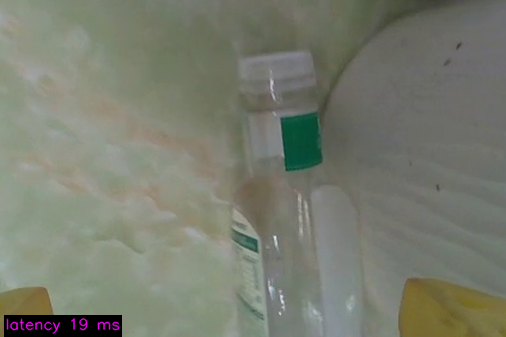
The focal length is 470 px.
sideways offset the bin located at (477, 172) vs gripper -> Right by 10.0 centimetres
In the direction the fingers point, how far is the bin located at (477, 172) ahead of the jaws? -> Around 8.8 centimetres
